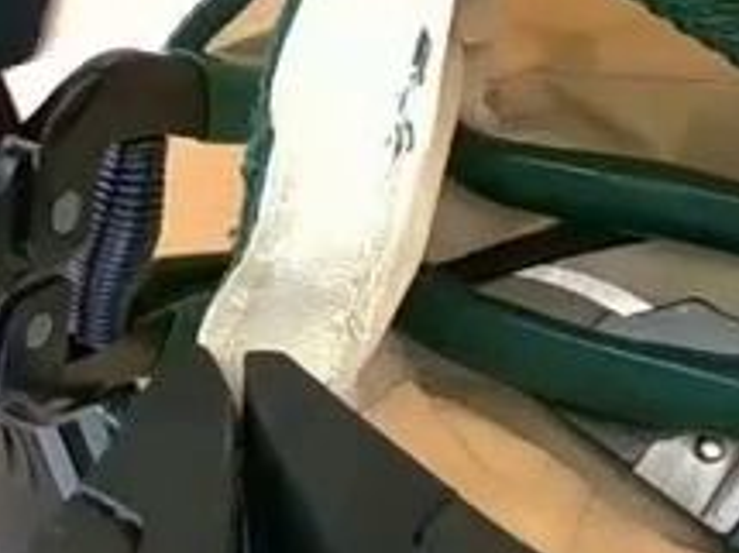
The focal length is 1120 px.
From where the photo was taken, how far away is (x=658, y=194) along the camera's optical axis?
0.683 feet

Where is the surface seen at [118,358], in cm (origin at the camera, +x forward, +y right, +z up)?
(14.7, -3.4, -1.1)

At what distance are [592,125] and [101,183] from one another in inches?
4.49

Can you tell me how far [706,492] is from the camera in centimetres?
20.2

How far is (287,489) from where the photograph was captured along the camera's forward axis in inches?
3.18

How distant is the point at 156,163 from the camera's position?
0.143m

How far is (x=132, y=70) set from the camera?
13.8cm

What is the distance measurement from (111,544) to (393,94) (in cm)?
7.1

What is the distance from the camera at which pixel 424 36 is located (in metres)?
0.124

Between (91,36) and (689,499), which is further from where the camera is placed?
(91,36)

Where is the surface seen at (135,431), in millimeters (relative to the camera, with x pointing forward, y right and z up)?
(83, -18, -12)

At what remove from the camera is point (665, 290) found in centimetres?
21.0

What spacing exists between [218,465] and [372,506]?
11 millimetres

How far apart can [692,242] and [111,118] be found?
115mm

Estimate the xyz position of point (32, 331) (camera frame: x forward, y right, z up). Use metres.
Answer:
(0.136, -0.042, -0.007)

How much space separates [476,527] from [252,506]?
0.075ft

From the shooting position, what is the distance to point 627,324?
8.15 inches

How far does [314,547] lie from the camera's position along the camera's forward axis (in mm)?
75
